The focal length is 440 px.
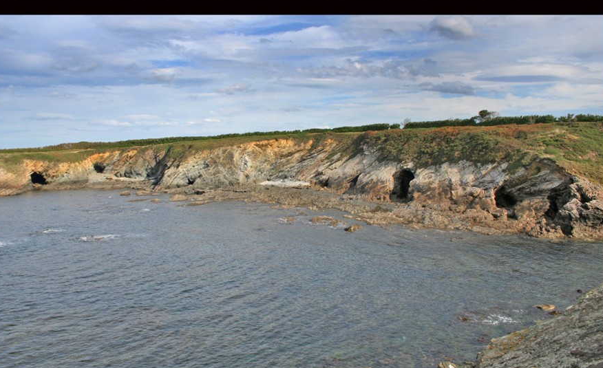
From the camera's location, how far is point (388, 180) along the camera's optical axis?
5261 centimetres

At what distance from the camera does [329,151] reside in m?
71.3

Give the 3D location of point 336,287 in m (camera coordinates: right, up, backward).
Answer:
(1.76, -5.28, -22.02)

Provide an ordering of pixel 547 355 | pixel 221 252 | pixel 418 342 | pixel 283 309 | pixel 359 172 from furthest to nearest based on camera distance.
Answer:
pixel 359 172 > pixel 221 252 > pixel 283 309 > pixel 418 342 > pixel 547 355

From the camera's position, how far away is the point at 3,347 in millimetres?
15789

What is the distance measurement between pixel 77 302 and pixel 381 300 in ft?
47.2

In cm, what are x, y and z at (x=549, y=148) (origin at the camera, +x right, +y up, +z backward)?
(2337, 336, -4177)

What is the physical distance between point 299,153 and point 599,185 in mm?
48211

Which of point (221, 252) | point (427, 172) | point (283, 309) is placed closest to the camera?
point (283, 309)

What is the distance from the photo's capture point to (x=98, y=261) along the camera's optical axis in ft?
91.7

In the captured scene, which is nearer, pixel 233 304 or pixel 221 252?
pixel 233 304

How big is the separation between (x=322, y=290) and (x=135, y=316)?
8.77 metres

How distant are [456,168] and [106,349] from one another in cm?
3922

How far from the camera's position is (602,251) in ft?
94.1

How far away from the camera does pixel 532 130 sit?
4736 centimetres

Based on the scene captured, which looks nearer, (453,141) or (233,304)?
(233,304)

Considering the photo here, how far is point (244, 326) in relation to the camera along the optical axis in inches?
684

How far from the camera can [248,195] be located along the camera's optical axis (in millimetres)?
61546

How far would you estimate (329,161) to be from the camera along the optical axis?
6805cm

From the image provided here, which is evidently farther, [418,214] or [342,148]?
[342,148]

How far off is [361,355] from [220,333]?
557cm

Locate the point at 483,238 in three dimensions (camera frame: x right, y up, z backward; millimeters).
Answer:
(13517, -4055, -32642)

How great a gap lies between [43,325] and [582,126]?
50593mm
